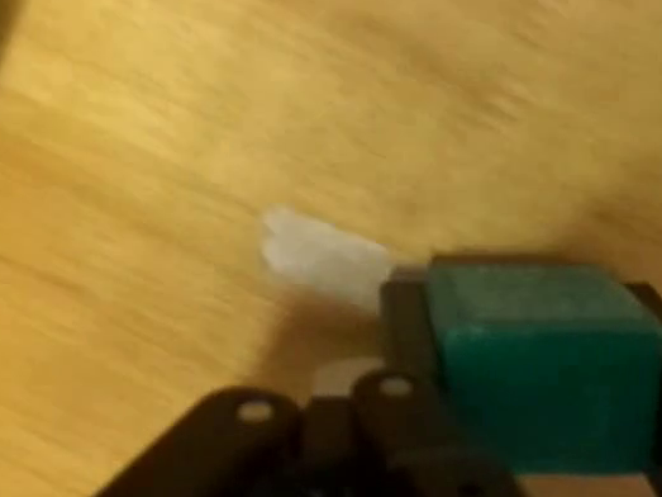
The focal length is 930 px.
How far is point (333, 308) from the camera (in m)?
0.180
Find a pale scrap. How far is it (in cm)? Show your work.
Pixel: (320, 254)
Edge pixels: (313, 294), (335, 225)
Apparent span = √((335 - 313)² + (294 - 225)²) = 72 px
True span ≈ 1.4 cm
Depth = focal length · true span / apparent span = 930 · 1.4 / 72 = 18.1 cm
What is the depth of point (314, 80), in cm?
17.2
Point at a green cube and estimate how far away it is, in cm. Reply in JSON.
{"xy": [552, 393], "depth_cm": 13.9}
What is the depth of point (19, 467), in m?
0.196
